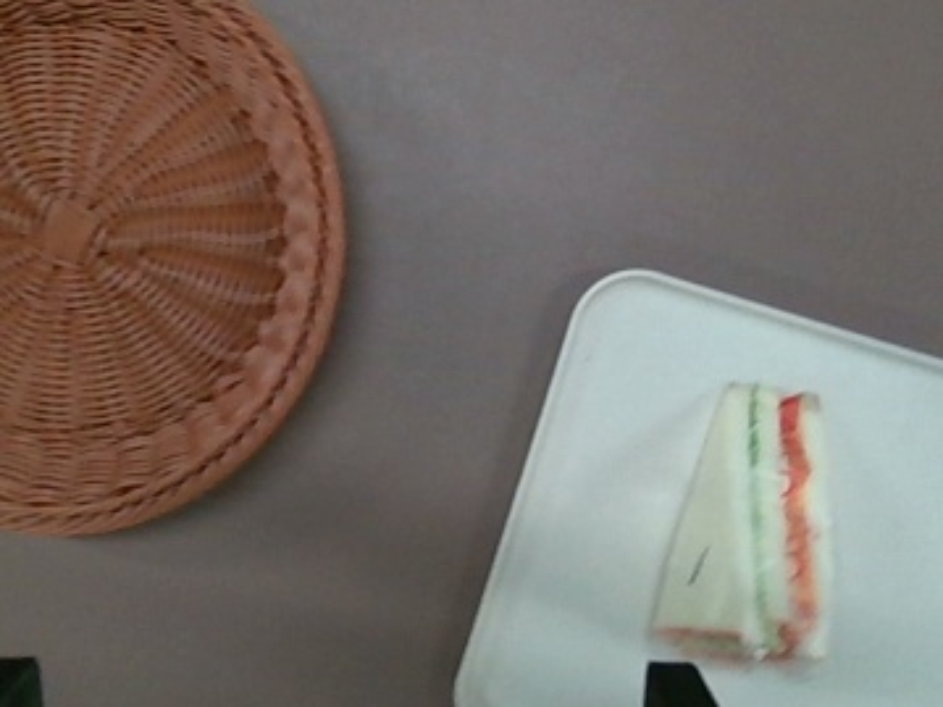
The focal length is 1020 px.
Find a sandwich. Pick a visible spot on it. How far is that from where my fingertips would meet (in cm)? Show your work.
Where the fingertips would meet: pixel (351, 674), depth ≈ 16.3 cm
Sandwich: pixel (752, 526), depth ≈ 52.2 cm
Ahead = object depth − fingertip depth = 52.2 − 16.3 = 35.9 cm
Right of the fingertips ≈ 17.9 cm
Down from the fingertips ≈ 4.0 cm
Total distance = √(ahead² + right² + down²) = √(35.9² + 17.9² + 4.0²) = 40.3 cm
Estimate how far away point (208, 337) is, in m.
0.527
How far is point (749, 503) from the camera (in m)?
0.526
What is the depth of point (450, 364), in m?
0.538
